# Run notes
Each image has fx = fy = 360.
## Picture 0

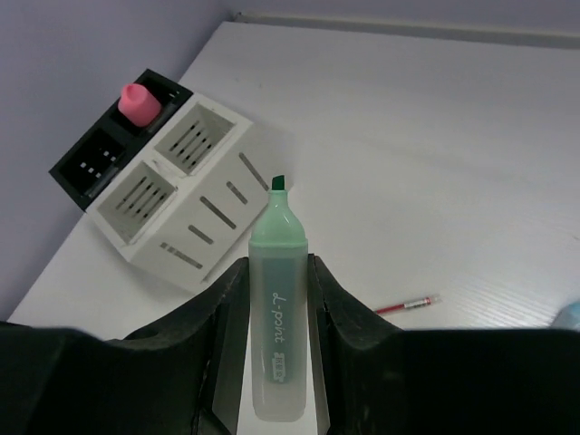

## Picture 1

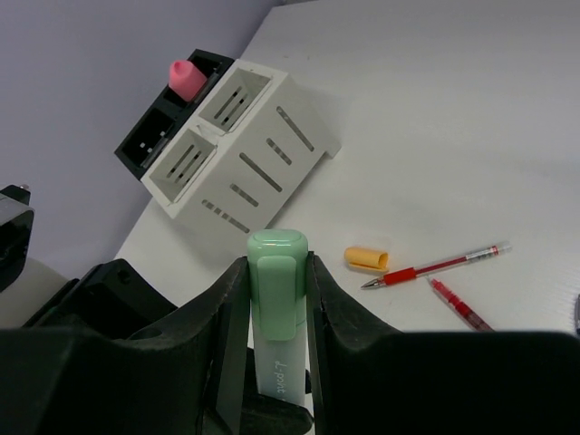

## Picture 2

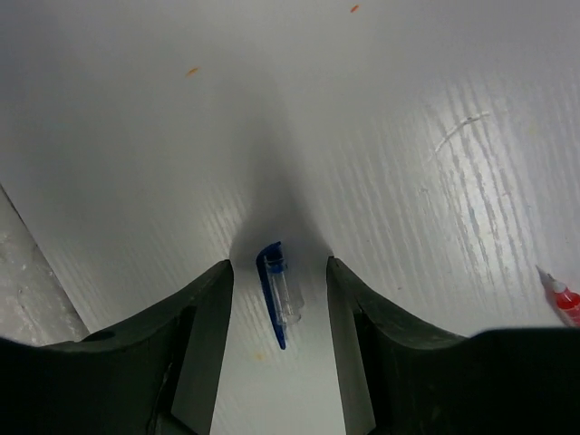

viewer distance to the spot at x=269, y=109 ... 135 mm
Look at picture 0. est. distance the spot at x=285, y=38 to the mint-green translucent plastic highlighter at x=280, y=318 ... 600 mm
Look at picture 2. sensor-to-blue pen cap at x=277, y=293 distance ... 154 mm
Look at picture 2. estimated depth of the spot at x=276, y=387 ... 170 mm
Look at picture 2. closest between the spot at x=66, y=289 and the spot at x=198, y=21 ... the spot at x=198, y=21
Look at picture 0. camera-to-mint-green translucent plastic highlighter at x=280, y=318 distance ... 141 mm
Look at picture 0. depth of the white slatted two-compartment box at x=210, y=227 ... 402 mm
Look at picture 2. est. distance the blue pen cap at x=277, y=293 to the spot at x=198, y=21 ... 110 mm
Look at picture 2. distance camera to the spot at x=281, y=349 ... 162 mm
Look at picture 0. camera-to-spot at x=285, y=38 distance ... 623 mm
